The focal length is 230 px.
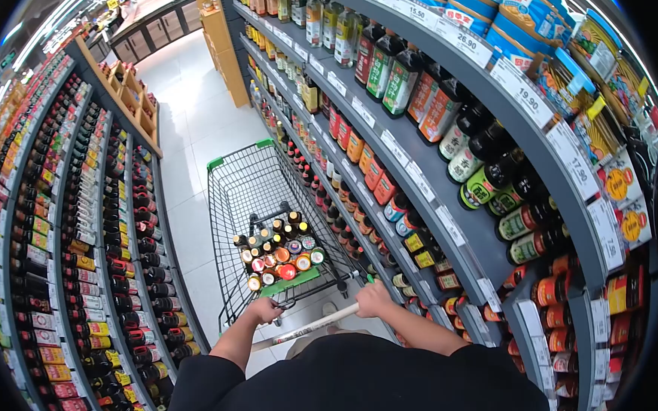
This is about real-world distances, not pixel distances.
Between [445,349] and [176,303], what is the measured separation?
5.375ft

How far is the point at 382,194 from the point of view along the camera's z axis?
79.0 cm

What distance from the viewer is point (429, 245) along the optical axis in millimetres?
638

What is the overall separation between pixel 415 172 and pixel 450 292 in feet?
1.684

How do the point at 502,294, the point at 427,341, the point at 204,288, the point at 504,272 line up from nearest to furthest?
the point at 427,341 < the point at 504,272 < the point at 502,294 < the point at 204,288

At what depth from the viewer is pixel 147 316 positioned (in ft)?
2.935

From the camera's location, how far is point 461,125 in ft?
1.483

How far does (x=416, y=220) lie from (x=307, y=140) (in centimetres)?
84.4

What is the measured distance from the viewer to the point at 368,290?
0.628m

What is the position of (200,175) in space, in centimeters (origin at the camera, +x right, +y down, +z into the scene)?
(-117.8, -27.4, 187.6)

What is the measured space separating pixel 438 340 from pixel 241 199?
118.7cm

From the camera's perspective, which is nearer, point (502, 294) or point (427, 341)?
point (427, 341)

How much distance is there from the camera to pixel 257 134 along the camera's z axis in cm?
223.3

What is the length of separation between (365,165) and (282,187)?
61.6 cm

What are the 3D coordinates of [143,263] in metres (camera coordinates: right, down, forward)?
(-1.257, 0.405, 1.158)

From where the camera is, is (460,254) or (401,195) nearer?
(460,254)

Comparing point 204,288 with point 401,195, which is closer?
point 401,195

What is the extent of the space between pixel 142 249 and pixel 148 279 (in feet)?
0.693

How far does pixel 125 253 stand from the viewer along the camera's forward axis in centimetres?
97.8

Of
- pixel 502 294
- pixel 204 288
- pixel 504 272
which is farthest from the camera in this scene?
pixel 204 288

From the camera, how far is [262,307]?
0.618 meters

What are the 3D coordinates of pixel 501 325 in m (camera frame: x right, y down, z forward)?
(0.509, 0.352, 0.466)

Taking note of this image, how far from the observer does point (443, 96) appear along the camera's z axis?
16.95 inches
